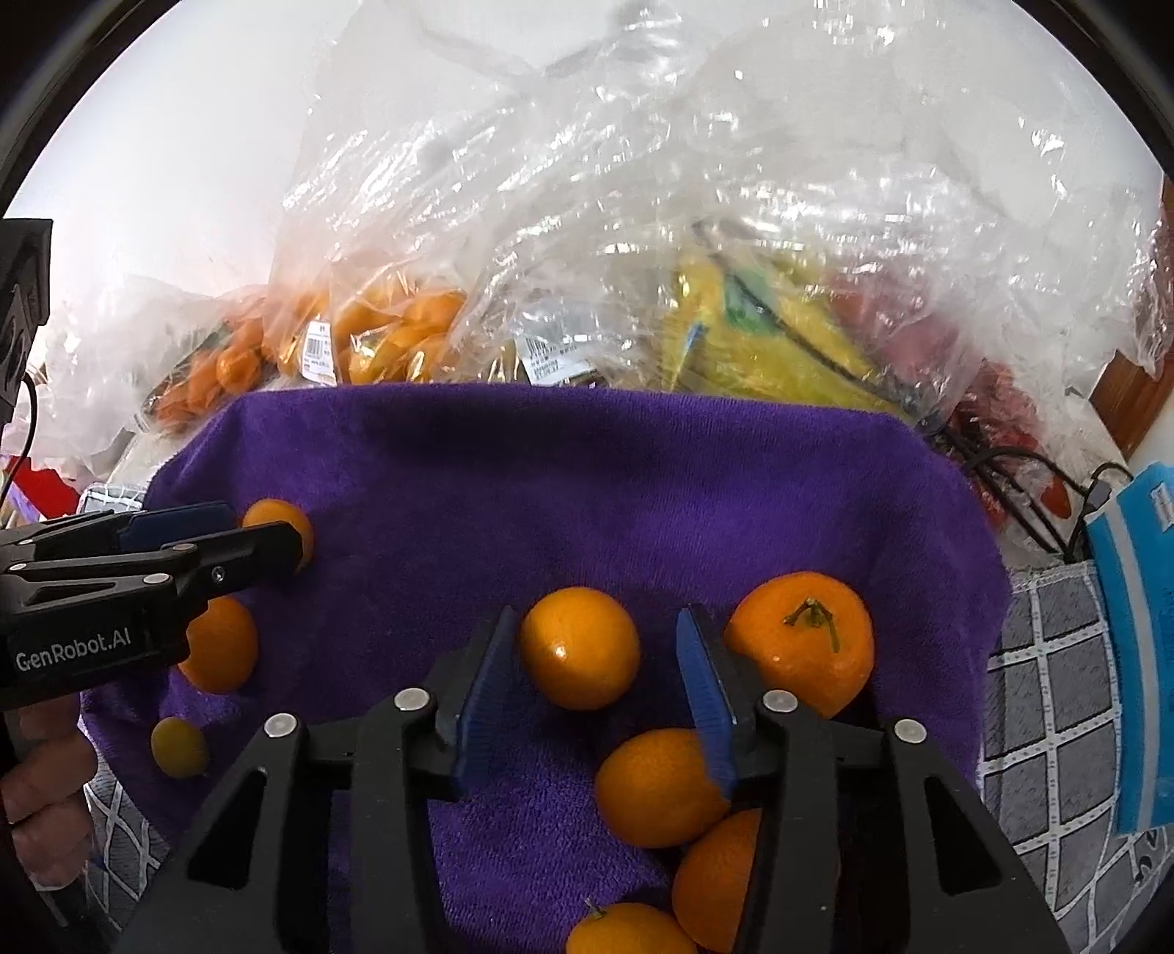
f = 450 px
1. To carry something from the round orange at (x=577, y=641) over to the large orange at (x=805, y=627), which direction in the camera image does the arm travel, left or right?
Right.
2. Would it be false to say the round orange at (x=577, y=641) is to the left of the large orange at (x=805, y=627) from the camera's view?
No.
